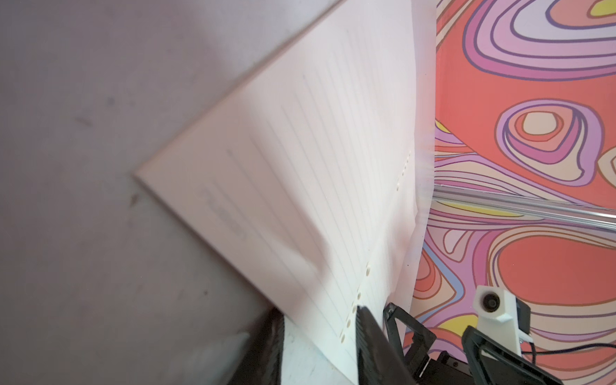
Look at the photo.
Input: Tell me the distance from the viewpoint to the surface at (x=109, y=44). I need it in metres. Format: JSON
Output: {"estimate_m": 0.042}
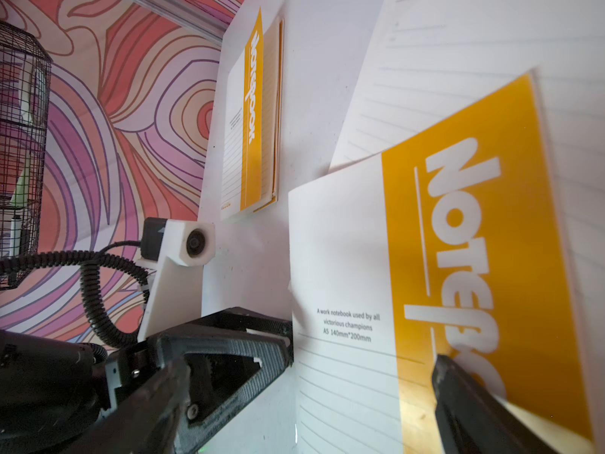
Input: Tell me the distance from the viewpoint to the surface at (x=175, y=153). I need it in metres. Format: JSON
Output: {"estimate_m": 0.622}
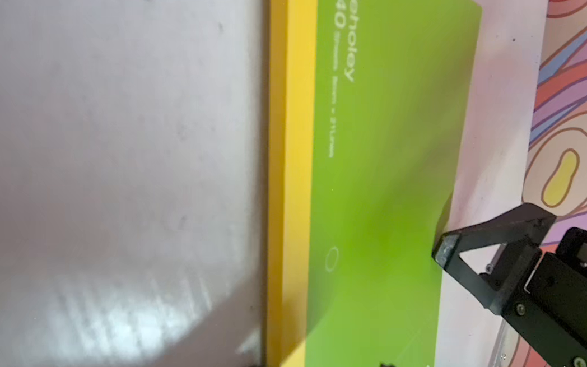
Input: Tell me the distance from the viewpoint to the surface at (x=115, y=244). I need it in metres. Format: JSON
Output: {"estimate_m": 0.060}
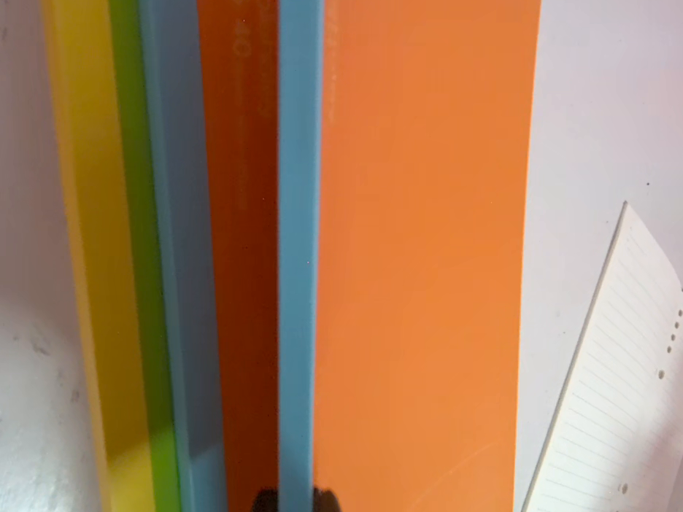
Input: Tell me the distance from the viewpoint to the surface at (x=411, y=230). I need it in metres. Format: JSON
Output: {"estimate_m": 0.143}
